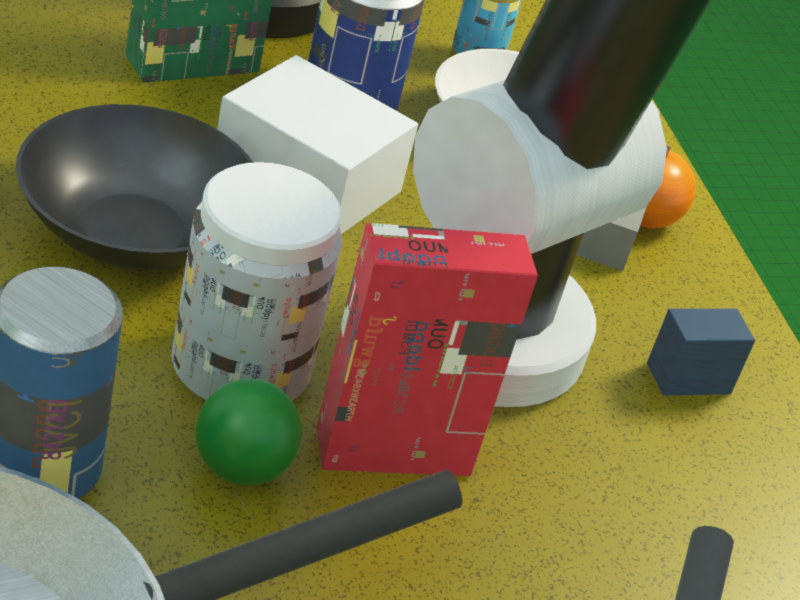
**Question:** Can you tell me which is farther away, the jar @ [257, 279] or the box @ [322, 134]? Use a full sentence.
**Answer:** Seen from the camera, of the jar @ [257, 279] and the box @ [322, 134] the further one is the box.

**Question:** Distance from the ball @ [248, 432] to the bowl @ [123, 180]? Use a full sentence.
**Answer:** The ball @ [248, 432] lies at a distance from the bowl @ [123, 180] of about 28.8 centimeters.

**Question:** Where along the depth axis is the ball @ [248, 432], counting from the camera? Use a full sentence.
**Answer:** Relative to the camera, the ball @ [248, 432] sits at a depth of 92.7 centimeters.

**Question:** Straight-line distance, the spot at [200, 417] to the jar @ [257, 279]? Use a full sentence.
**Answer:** From the spot at [200, 417] to the jar @ [257, 279] it is 8.3 centimeters.

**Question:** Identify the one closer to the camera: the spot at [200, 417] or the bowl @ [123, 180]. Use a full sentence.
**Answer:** Of the bowl @ [123, 180] and the spot at [200, 417], the one nearer the lens is the spot at [200, 417].

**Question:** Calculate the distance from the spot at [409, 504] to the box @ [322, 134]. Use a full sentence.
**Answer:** Between the spot at [409, 504] and the box @ [322, 134], the distance is 34.1 centimeters.

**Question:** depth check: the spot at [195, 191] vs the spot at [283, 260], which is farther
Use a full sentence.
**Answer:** Between the spot at [195, 191] and the spot at [283, 260], the object deeper in the scene is the spot at [195, 191].

